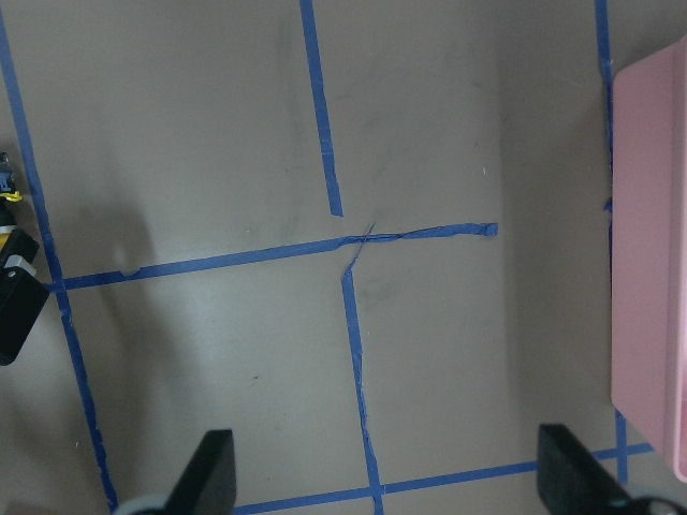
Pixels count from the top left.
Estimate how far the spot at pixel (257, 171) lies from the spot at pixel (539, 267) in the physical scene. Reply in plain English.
255mm
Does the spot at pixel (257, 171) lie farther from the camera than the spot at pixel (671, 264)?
Yes
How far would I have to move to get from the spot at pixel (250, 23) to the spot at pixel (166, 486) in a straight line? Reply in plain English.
Straight line: 411mm.
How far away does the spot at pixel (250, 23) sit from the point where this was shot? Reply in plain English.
The spot at pixel (250, 23) sits about 391mm away.
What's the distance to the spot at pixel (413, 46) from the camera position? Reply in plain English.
Approximately 398mm.
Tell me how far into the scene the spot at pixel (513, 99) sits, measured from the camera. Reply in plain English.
Its depth is about 408mm.
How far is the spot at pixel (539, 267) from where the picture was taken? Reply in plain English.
Somewhere near 433mm.
